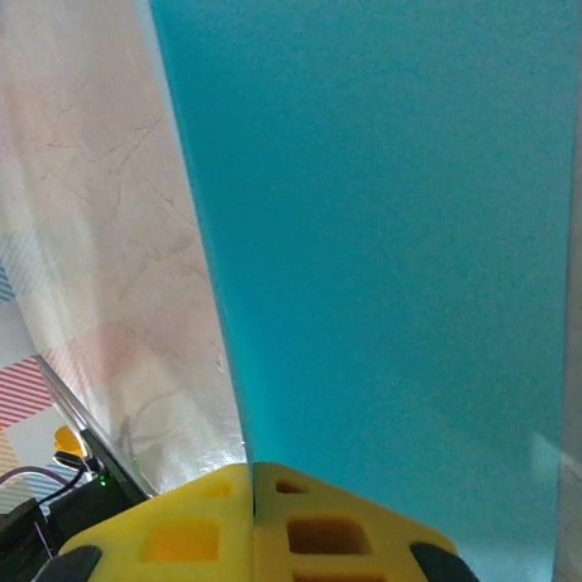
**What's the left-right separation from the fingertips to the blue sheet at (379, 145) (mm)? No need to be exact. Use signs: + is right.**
22

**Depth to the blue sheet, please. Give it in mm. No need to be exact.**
88

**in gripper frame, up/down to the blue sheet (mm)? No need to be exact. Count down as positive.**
-59

